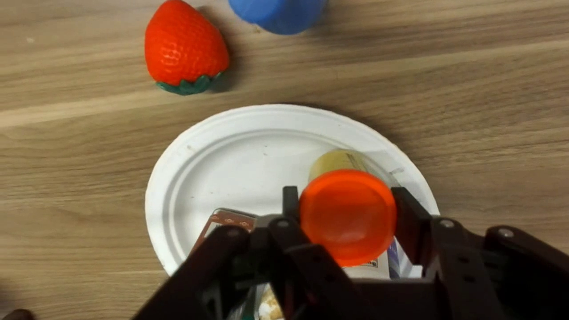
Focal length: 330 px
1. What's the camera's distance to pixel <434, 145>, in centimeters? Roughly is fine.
21 centimeters
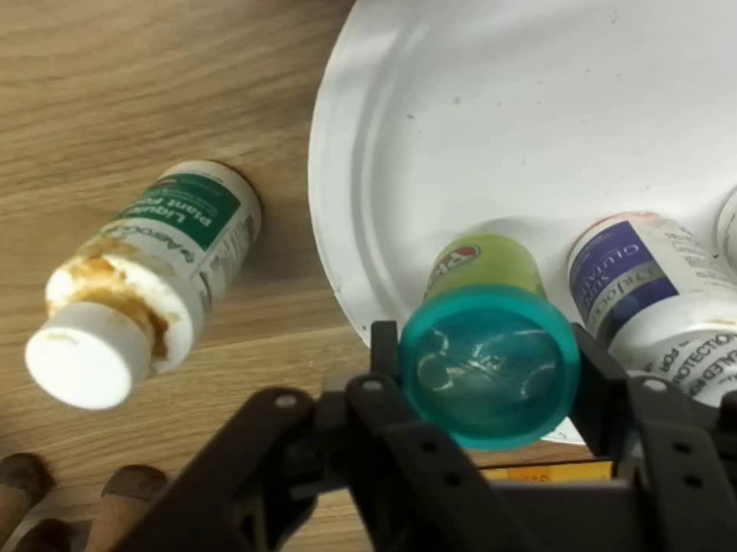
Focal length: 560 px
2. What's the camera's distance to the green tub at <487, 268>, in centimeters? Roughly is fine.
16 centimeters
